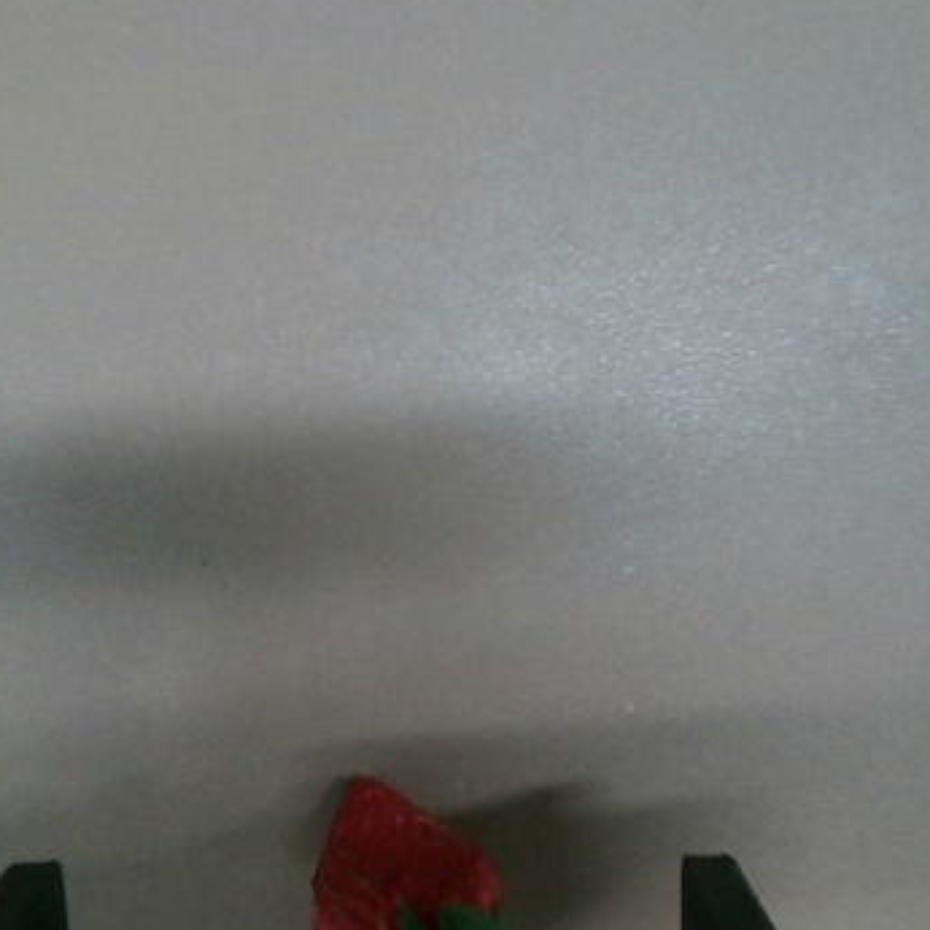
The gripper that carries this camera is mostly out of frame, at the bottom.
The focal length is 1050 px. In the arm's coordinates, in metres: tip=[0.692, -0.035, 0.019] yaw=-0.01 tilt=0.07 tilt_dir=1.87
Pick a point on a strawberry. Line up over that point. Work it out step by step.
Strawberry: at (400, 909)
Spot straight below the gripper: (380, 871)
Gap right in the image ≈ 0.003 m
Gap up in the image ≈ -0.005 m
Image right, in the arm's axes = (cos(yaw), sin(yaw)) = (cos(-0.01), sin(-0.01)) = (1.000, -0.010)
Image up, in the arm's axes = (-sin(yaw), cos(yaw)) = (0.010, 1.000)
Move = gap right · image right + gap up · image up = 0.003 · (1.000, -0.010) + (-0.005) · (0.010, 1.000) = (0.003, -0.005) m
Target = tip + move = (0.692, -0.035) + (0.003, -0.005) = (0.695, -0.040) m
Distance to move = √(0.003² + (-0.005)²) = 0.006 m
Lined up to begin with (within 0.02 m)? 0.006 < 0.02, so yes
